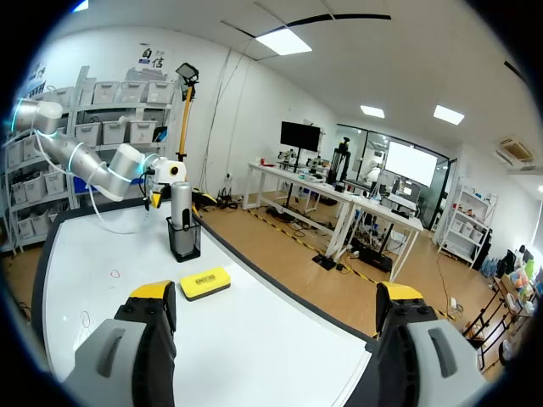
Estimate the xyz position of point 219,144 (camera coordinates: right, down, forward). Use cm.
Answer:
(-91.4, -102.0, 266.6)

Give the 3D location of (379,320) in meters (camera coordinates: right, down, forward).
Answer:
(0.054, 0.059, 0.068)

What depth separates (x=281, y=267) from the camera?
1689 millimetres

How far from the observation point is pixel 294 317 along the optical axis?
0.32 meters

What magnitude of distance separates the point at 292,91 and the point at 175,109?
2640 millimetres

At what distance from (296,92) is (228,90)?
1.85 m

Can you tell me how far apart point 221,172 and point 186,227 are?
8.815ft

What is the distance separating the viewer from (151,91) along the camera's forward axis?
44.05 inches

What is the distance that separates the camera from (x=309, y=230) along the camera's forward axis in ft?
8.49

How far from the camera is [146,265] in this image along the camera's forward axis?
0.34 m

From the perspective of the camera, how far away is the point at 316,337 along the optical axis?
273 millimetres

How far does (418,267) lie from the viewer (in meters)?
1.95

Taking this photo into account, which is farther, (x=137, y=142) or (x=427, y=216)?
(x=427, y=216)

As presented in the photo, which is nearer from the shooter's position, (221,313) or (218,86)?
(221,313)

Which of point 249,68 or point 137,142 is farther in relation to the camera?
point 249,68

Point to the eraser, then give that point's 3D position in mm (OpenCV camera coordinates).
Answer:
(204,284), at (-146, 158, 324)

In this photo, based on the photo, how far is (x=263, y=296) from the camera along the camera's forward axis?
36.2cm

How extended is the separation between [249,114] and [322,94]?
215.6cm

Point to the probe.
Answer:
(180,208)
